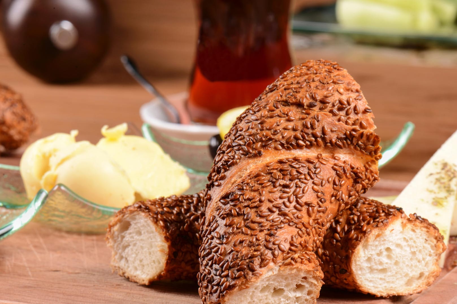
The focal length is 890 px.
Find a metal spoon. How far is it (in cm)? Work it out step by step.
Location: (150, 88)
Endpoints: (121, 55), (180, 123)
Apparent size = sqrt((180 - 121)^2 + (123 - 55)^2) = 90 px
Physical size ≈ 6.3 cm
Distance = focal length * physical size / apparent size = 890 * 6.3 / 90 = 62.3 cm
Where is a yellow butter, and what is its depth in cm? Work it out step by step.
Location: (89, 175)
Endpoints: (50, 158), (134, 194)
Apparent size = sqrt((134 - 50)^2 + (194 - 158)^2) = 91 px
Physical size ≈ 4.4 cm
Distance = focal length * physical size / apparent size = 890 * 4.4 / 91 = 43.0 cm
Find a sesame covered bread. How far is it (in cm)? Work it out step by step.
Location: (380, 250)
Endpoints: (317, 249), (440, 255)
Apparent size = sqrt((440 - 317)^2 + (255 - 249)^2) = 123 px
Physical size ≈ 4.9 cm
Distance = focal length * physical size / apparent size = 890 * 4.9 / 123 = 35.5 cm
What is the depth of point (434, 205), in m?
0.388
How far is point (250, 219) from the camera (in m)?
0.328
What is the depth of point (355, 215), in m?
0.358
